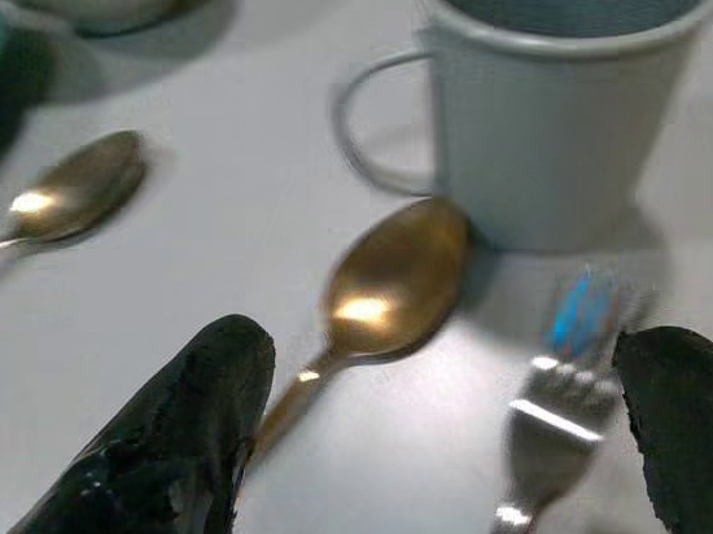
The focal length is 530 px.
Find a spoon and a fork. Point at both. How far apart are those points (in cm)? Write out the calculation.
Spoon: at (92, 182), depth ≈ 21.4 cm
Fork: at (559, 415), depth ≈ 15.3 cm
Difference in the image plane ≈ 19.3 cm
Depth difference = 21.4 − 15.3 = 6.1 cm
Distance = √(difference in the image plane² + depth difference²) = √(19.3² + 6.1²) = 20.2 cm
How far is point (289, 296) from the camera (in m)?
0.184
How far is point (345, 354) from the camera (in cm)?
16.4
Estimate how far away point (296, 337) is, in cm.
17.4
